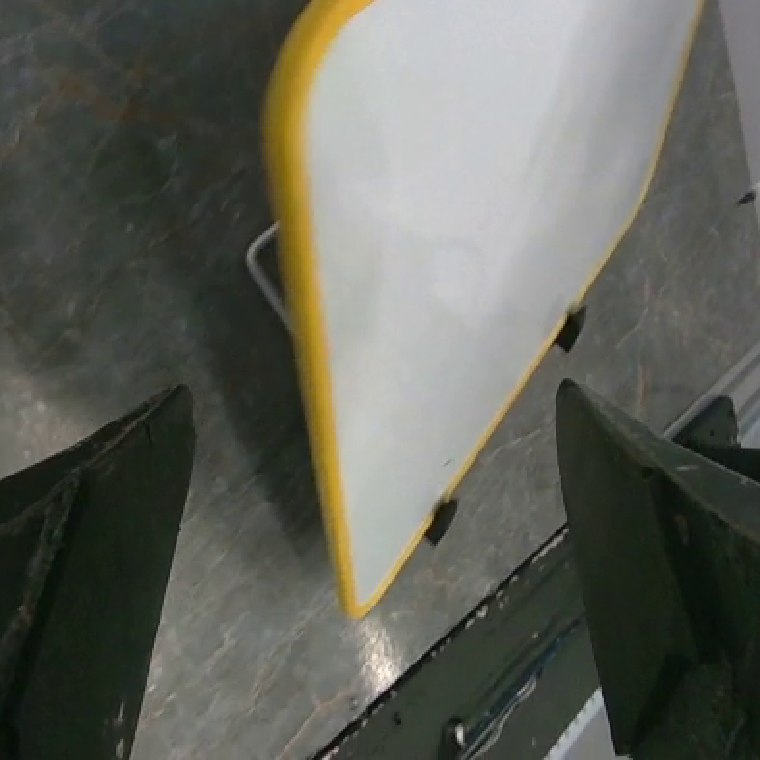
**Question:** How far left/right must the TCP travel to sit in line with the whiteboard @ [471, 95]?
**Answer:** 27 mm to the right

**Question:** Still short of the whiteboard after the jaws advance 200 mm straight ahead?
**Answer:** no

